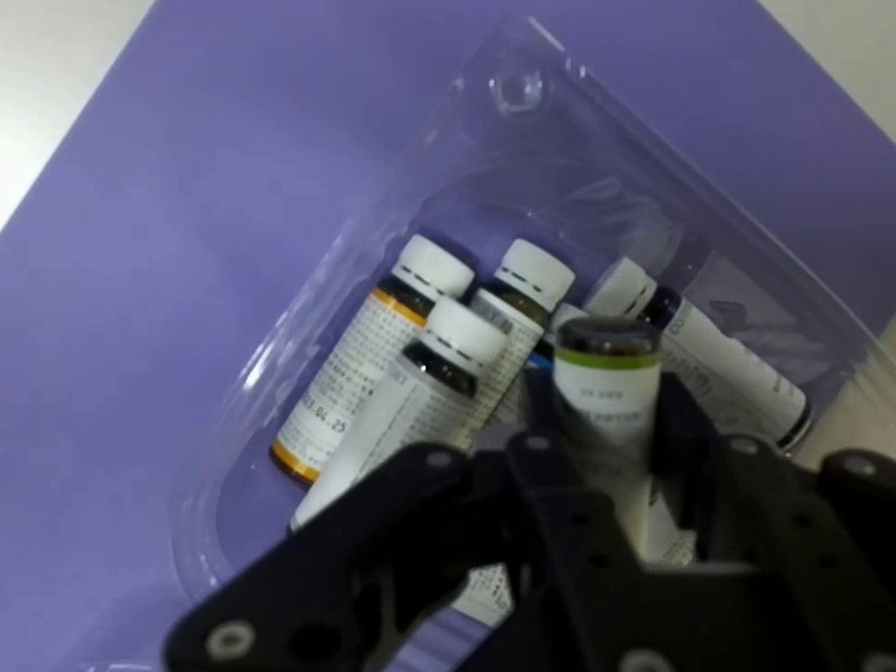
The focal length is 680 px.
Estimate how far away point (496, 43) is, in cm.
20.8
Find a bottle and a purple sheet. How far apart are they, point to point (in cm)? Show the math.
Bottle: pixel (427, 278), depth ~ 19.2 cm
Purple sheet: pixel (262, 101), depth ~ 19.6 cm
Gap across the image ~ 7.0 cm
Depth gap = 19.6 - 19.2 = 0.4 cm
Straight-line distance = sqrt(gap across the image**2 + depth gap**2) = sqrt(7.0**2 + 0.4**2) = 7.0 cm
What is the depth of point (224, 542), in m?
0.217
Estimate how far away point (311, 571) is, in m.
0.092
